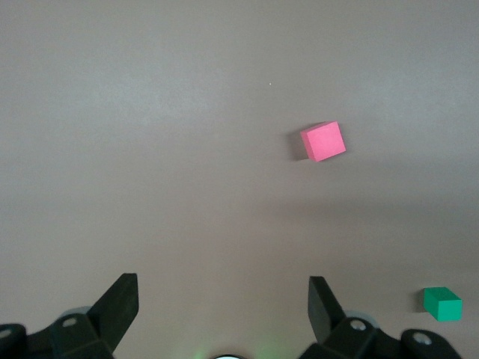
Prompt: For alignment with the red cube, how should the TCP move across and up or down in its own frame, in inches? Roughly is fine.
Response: Right by 6 inches and up by 4 inches.

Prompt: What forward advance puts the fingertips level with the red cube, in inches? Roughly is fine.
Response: Around 15 inches.

